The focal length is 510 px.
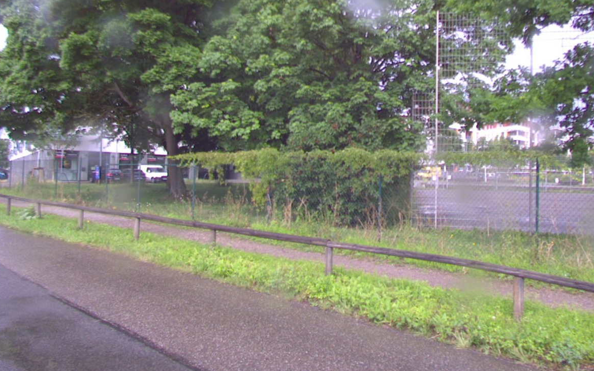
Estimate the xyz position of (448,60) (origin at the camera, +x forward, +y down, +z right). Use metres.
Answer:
(16.83, -4.17, 5.24)

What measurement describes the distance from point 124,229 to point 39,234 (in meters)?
1.80

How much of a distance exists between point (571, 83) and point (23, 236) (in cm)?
1229

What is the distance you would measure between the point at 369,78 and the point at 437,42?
2.23m

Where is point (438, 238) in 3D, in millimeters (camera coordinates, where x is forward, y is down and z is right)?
(12214, 1251, 3460)

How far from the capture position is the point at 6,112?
69.5 feet

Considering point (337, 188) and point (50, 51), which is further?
point (50, 51)

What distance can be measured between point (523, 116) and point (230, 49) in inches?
372

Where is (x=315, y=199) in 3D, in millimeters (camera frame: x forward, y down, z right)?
(13743, 363, 522)

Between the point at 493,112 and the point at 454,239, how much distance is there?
3.27m

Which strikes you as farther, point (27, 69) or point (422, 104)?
point (27, 69)

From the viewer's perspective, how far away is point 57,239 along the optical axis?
1107 cm

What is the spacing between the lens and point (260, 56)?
14.6 meters

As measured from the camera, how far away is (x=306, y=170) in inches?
516

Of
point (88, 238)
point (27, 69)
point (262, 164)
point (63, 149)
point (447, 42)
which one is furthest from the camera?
point (63, 149)

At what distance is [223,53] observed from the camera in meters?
15.2

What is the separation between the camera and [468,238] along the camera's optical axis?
482 inches

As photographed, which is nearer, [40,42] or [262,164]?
[262,164]

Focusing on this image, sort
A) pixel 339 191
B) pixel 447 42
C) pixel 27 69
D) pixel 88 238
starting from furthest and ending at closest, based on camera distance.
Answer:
pixel 27 69
pixel 447 42
pixel 339 191
pixel 88 238

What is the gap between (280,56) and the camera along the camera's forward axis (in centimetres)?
1427

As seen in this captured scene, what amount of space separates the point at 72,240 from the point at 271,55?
777cm

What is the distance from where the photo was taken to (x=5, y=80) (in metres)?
20.8

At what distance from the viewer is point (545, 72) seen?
9.36 meters
